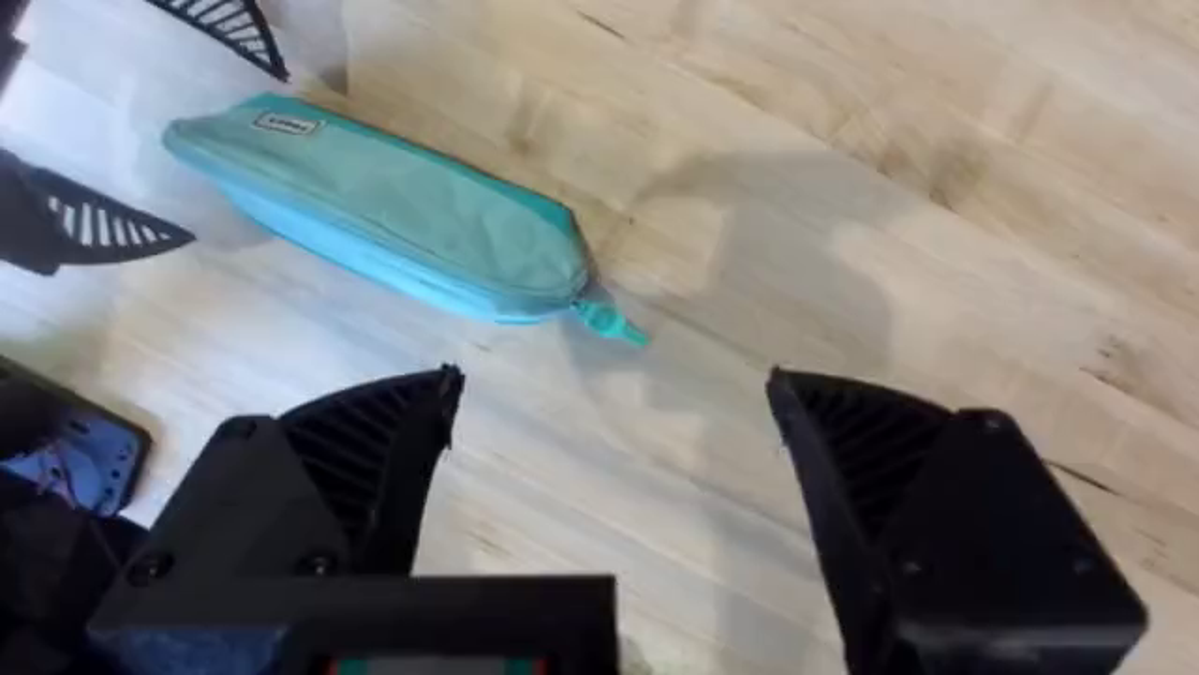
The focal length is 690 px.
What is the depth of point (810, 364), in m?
0.43
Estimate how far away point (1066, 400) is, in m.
0.43
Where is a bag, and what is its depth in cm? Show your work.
Position in the image: (392, 207)
Edges: (172, 120), (611, 300)
Size in the image = √((611 - 172)² + (300 - 120)²) = 474 px
Actual size ≈ 26.6 cm
Distance from the camera = focal length · actual size / size in the image = 690 · 26.6 / 474 = 38.7 cm
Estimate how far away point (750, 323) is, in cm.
43.1
